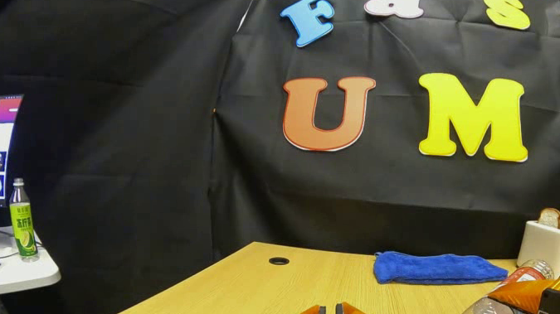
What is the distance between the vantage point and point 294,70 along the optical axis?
3.167 feet

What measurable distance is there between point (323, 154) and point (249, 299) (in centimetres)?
53.3

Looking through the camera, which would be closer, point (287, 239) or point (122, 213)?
point (122, 213)

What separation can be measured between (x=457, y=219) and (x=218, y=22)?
126.4cm

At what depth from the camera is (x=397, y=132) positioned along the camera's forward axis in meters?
0.715

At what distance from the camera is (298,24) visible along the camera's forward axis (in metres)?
1.035

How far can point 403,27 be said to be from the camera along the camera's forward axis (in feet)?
2.592

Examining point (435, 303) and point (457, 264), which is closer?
point (435, 303)

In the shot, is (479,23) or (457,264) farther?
(479,23)

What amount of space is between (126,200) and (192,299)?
471mm

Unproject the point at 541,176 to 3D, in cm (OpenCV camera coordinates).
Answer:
(73.3, 2.3, 47.0)

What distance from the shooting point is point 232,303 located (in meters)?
0.373

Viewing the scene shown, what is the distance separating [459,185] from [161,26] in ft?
3.858

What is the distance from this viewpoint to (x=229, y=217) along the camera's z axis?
924 millimetres

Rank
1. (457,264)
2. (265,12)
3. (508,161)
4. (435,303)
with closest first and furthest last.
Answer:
1. (435,303)
2. (457,264)
3. (508,161)
4. (265,12)

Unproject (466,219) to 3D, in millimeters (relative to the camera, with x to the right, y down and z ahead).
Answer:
(500, 181, 558)

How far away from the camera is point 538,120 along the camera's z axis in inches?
19.67

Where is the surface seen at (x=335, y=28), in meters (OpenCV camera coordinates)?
(0.189, -0.602, 0.936)

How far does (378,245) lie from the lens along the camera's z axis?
2.185 ft

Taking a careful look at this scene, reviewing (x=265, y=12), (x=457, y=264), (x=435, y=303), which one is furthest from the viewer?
(x=265, y=12)

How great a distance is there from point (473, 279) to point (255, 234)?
2.295 ft

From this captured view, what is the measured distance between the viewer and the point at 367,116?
773mm

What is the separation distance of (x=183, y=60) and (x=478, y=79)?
3.317 feet
